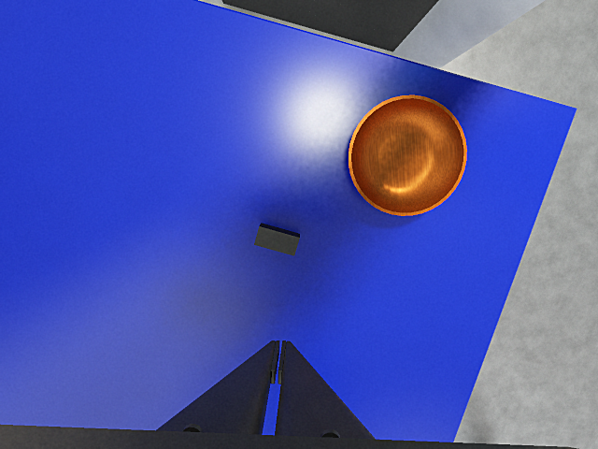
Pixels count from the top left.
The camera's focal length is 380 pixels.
Question: What distance separates the block @ <277, 238> from the camera?
Answer: 37.6 cm

Question: How far are the bowl @ <407, 155> and the surface at <511, 407> from each other?
Answer: 152.2 cm

Question: What's the depth to the bowl @ <407, 155>?
Answer: 38.1 cm

Question: Based on this photo, what's the distance between the block @ <277, 238> and the surface at <337, 22>?
Answer: 98.5 cm

Question: Hey, which is nearer the camera, the surface at <511, 407> or the surface at <337, 22>?
Answer: The surface at <337, 22>

